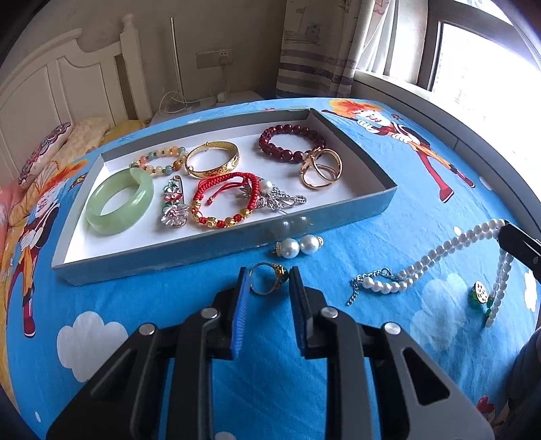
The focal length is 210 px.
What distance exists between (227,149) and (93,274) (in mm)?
187

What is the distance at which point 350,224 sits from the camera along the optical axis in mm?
162

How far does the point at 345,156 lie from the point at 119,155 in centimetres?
27.4

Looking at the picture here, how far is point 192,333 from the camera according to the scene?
0.216ft

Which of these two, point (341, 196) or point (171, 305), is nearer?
point (171, 305)

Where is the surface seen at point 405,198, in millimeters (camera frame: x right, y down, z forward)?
(142, -25, 185)

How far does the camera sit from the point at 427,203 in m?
0.18

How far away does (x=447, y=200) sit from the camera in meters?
0.19

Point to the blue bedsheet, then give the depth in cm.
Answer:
[152, 304], 11.7 cm

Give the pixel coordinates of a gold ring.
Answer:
(268, 279)

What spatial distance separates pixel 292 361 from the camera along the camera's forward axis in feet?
0.32

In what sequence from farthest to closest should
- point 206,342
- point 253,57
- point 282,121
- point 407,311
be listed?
point 253,57, point 282,121, point 407,311, point 206,342

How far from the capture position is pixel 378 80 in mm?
431

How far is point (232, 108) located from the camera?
1.073 feet

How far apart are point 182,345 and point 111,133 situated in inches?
39.75

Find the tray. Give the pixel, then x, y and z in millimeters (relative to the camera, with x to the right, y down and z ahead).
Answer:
[220, 244], at (-31, 13, 127)

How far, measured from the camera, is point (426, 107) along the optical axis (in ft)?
1.08

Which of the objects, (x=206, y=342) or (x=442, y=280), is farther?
(x=442, y=280)

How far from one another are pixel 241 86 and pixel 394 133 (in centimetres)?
88.5

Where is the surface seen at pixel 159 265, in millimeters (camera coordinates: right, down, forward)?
(-75, 29, 125)
